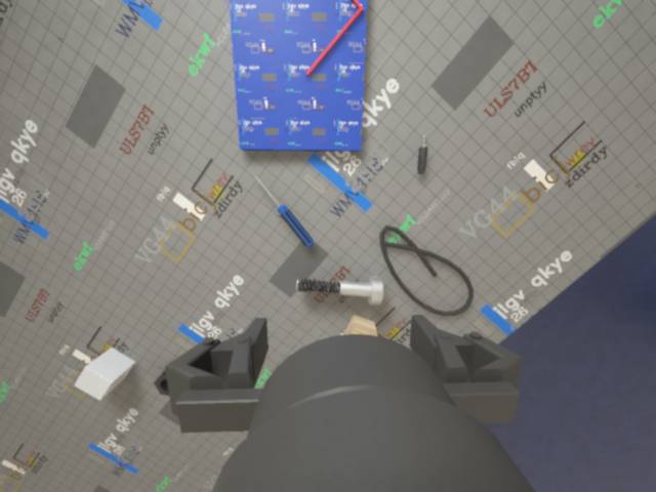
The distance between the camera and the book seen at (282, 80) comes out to 27.4 cm.
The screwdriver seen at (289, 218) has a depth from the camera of 31.1 cm.
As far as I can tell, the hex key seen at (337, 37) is 25.9 cm from the camera.
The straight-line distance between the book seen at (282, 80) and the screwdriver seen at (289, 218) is 15.7 cm.
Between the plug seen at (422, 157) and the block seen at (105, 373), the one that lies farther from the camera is the block.
